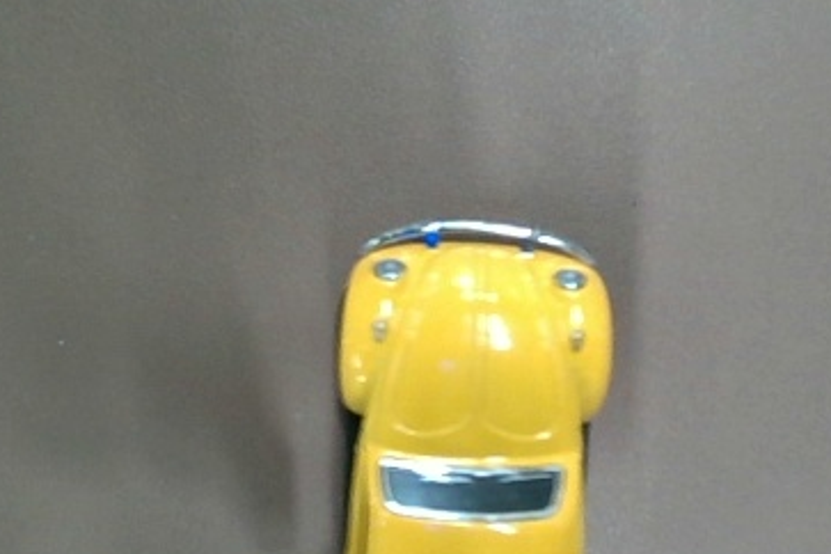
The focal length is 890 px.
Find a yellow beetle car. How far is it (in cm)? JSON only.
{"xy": [479, 326], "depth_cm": 14.6}
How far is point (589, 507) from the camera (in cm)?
17.6
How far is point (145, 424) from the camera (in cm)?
16.7
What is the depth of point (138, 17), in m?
0.157
